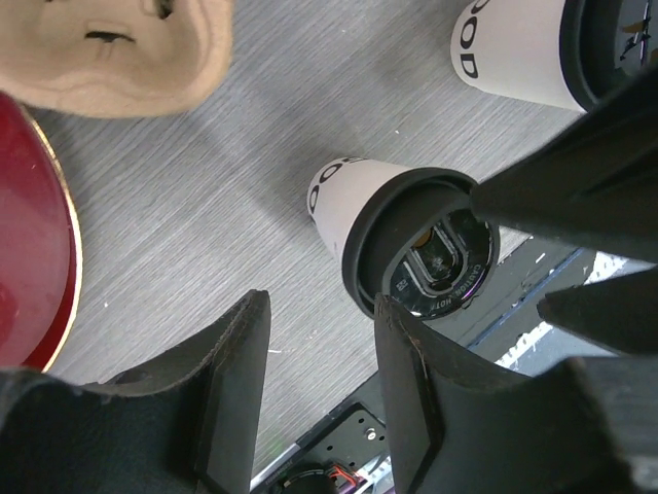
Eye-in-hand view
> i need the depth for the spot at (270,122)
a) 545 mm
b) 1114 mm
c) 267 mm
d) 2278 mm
c
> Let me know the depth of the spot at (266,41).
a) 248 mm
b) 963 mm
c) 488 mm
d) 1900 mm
a
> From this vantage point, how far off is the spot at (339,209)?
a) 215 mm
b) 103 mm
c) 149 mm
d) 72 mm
a
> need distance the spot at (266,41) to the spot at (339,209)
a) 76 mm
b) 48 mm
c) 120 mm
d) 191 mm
c
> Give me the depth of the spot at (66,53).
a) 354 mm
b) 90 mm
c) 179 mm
c
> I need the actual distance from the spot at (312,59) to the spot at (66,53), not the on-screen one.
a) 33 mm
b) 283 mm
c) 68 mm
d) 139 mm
d
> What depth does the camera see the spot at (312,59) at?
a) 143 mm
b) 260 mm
b
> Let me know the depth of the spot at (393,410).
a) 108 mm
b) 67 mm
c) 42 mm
a
